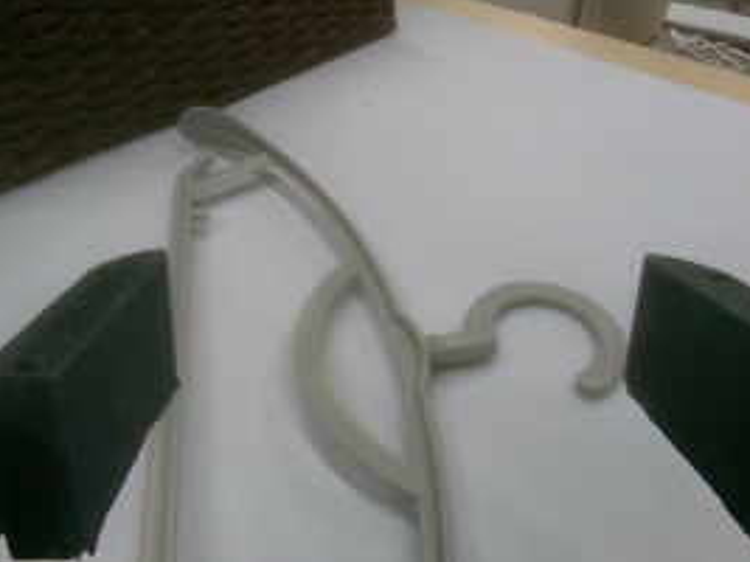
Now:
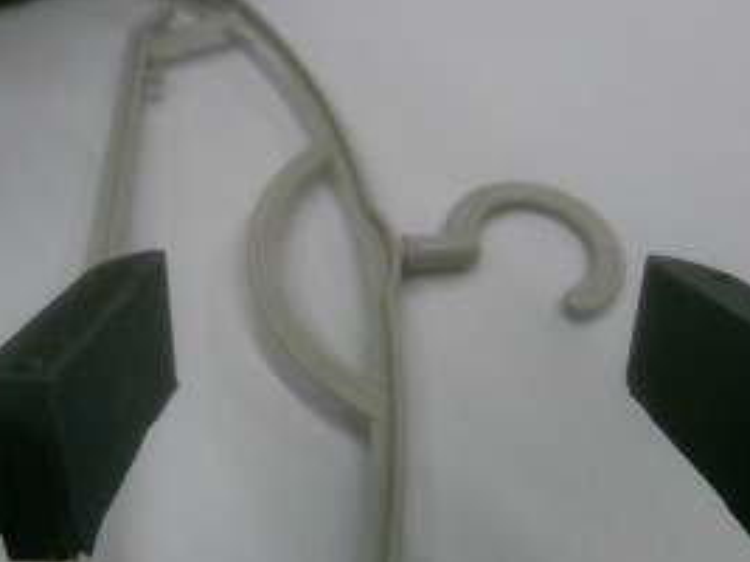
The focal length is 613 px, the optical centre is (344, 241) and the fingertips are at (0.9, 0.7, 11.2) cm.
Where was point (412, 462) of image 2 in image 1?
[457, 536]
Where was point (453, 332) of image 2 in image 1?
[482, 419]
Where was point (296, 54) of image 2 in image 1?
[318, 185]
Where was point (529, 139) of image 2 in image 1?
[531, 243]
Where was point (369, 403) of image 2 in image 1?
[414, 483]
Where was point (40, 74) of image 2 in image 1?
[102, 220]
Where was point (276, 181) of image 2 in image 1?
[314, 296]
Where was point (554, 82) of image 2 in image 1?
[548, 192]
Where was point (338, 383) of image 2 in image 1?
[385, 467]
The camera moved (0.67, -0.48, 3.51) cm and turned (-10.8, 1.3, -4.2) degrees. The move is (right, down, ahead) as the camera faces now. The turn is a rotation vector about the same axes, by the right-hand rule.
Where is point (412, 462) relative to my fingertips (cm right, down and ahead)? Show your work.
Same point in image 1: (457, 536)
Lens distortion: small
Corrected for the turn = (457, 536) rotated by (10.8, -1.3, 4.2) degrees = (419, 410)
Shift in y = 410 - 462 = -52 px
Pixels from centre = 410 - 241 = 169 px
Depth = (focal length * move down - pixels from centre * move ahead) / shift = (613 * (-0.48) - 169 * 3.51) / (-52) = (-294.24 - 593.19) / (-52) = -887.43 / (-52) = 17.1 cm
Right of the camera = (x - centre x) * depth / focal length = (412 - 344) * 17.1 / 613 = 1.9 cm
Down from the camera = (y - centre y) * depth / focal length = (462 - 241) * 17.1 / 613 = 6.2 cm
Offset = (right, down, depth) - fingertips = (1.9, 6.2, 17.1) - (0.9, 0.7, 11.2) = (1.0, 5.5, 5.9) cm
Would the fingertips close on that exact spot? no
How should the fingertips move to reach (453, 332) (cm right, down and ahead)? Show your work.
Same point in image 1: (482, 419)
Lens distortion: small
Corrected for the turn = (482, 419) rotated by (10.8, -1.3, 4.2) degrees = (454, 307)
Shift in y = 307 - 332 = -25 px
Pixels from centre = 307 - 241 = 66 px
Depth = (focal length * move down - pixels from centre * move ahead) / shift = (613 * (-0.48) - 66 * 3.51) / (-25) = (-294.24 - 231.66) / (-25) = -525.9 / (-25) = 21.0 cm
Right of the camera = (x - centre x) * depth / focal length = (453 - 344) * 21.0 / 613 = 3.7 cm
Down from the camera = (y - centre y) * depth / focal length = (332 - 241) * 21.0 / 613 = 3.1 cm
Offset = (right, down, depth) - fingertips = (3.7, 3.1, 21.0) - (0.9, 0.7, 11.2) = (2.8, 2.4, 9.8) cm
Would the fingertips close on that exact spot? no
